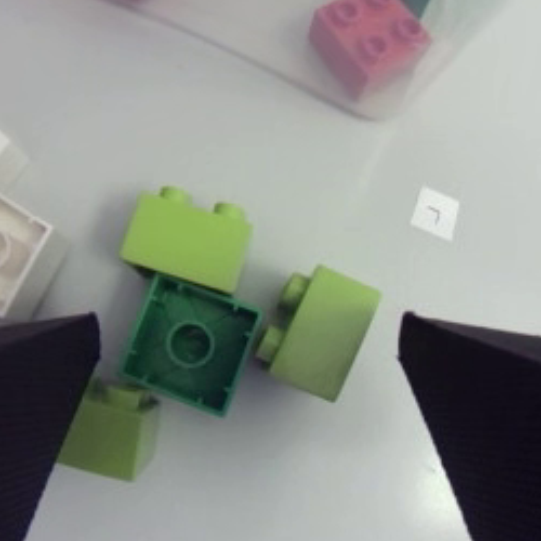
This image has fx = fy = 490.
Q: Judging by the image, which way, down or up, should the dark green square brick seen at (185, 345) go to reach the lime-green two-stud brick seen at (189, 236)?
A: up
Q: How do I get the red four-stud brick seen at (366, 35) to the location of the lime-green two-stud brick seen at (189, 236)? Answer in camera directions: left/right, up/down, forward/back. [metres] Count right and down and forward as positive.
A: [-0.048, +0.055, +0.000]
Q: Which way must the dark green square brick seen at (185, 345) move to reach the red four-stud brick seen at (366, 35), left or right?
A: right
